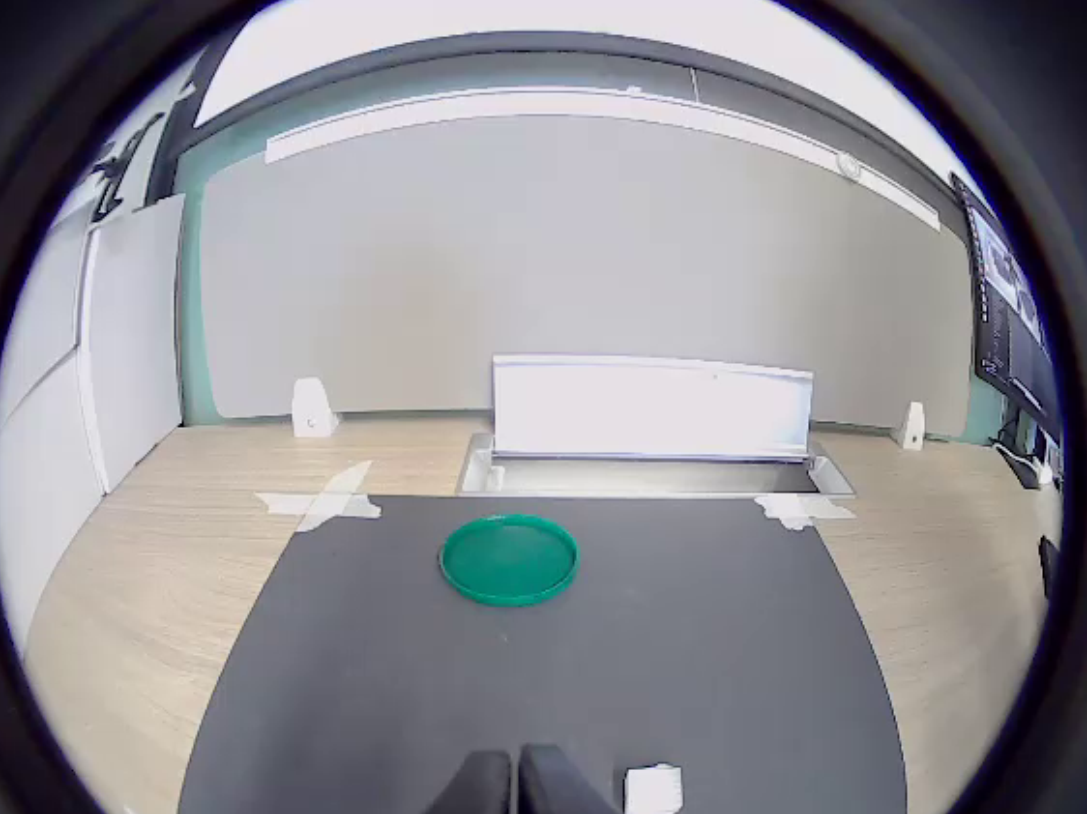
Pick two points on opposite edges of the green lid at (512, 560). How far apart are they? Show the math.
Real span ≈ 8.7 cm
Edges: (441, 560), (579, 560)
Span in the image = 579 - 441 = 138 px
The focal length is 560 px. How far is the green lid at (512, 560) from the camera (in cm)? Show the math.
Depth = focal length · real span / span in the image = 560 · 8.7 / 138 = 35.3 cm
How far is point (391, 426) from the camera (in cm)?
53.5
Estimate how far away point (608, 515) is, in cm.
39.1
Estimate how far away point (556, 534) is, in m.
0.365
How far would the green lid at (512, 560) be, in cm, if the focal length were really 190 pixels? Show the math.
Depth = focal length · real span / span in the image = 190 · 8.7 / 138 = 12.0 cm
